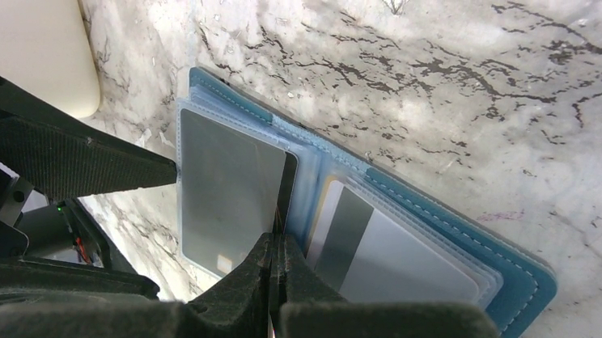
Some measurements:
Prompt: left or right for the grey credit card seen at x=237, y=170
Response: Left.

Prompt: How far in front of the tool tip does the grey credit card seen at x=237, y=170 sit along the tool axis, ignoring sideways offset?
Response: 21 mm.

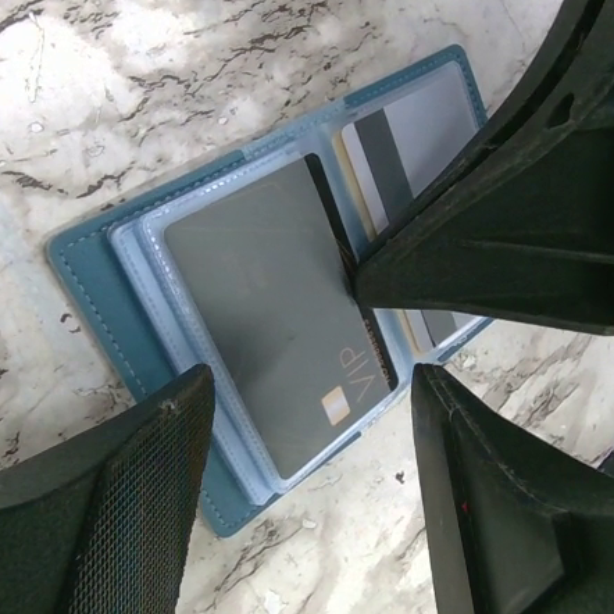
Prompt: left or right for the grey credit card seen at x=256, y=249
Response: Left.

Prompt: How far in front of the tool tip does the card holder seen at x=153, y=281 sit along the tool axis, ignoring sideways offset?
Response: 22 mm.

